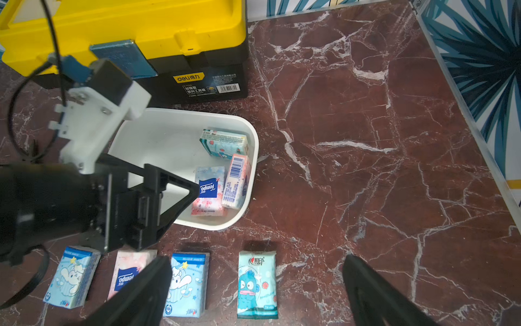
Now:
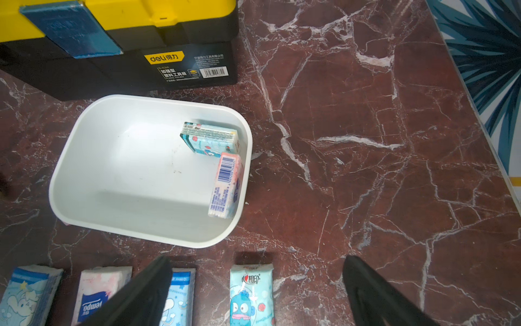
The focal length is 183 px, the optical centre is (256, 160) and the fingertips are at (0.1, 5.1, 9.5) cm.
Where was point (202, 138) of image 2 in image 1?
[217, 142]
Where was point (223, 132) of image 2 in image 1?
[234, 137]
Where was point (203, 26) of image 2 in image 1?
[220, 53]
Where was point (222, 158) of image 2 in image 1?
[233, 158]
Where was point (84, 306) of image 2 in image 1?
[119, 278]
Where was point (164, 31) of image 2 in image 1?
[190, 58]
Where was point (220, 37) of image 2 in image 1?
[234, 61]
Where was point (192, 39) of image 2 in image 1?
[211, 63]
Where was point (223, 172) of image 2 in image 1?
[234, 170]
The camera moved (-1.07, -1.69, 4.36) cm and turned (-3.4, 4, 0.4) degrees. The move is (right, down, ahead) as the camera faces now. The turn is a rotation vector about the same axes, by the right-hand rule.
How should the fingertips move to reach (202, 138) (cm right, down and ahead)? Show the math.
Same point in image 1: (217, 142)
Lens distortion: small
Without the rotation = (217, 142) rotated by (3.4, -4, -0.4) degrees = (203, 131)
Shift in y = 131 - 138 = -7 px, too small to triangulate
Depth ≈ 24.4 cm
Right of the camera ≈ -7.1 cm
Down from the camera ≈ -2.8 cm
Offset = (right, down, depth) - fingertips = (-7.1, -2.8, 24.4) - (0.1, 5.1, 9.5) = (-7.2, -7.9, 14.9) cm
Would the fingertips close on that exact spot? no
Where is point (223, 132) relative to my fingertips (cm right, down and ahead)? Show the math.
Same point in image 1: (234, 137)
Lens distortion: small
Without the rotation = (234, 137) rotated by (3.4, -4, -0.4) degrees = (220, 126)
Shift in y = 126 - 132 = -6 px, too small to triangulate
Depth ≈ 24.5 cm
Right of the camera ≈ -4.4 cm
Down from the camera ≈ -3.5 cm
Offset = (right, down, depth) - fingertips = (-4.4, -3.5, 24.5) - (0.1, 5.1, 9.5) = (-4.5, -8.6, 15.0) cm
Would the fingertips close on that exact spot? no
